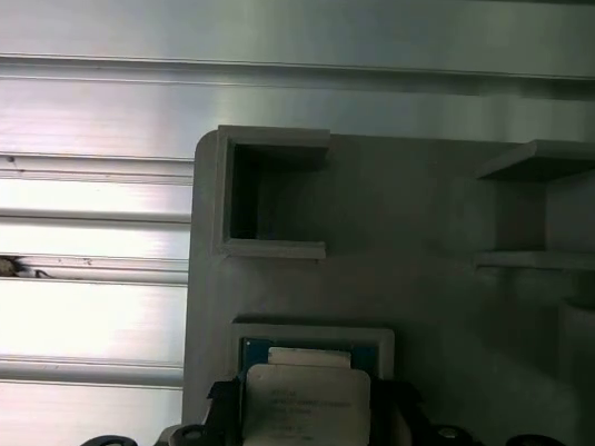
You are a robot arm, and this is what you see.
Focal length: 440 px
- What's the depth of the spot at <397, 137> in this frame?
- 6.7 in.
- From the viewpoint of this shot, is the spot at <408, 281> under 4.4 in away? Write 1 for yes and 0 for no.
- 0
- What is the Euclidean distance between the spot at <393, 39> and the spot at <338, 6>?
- 1.0 in.
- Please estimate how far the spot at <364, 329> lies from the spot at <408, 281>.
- 1.1 in.
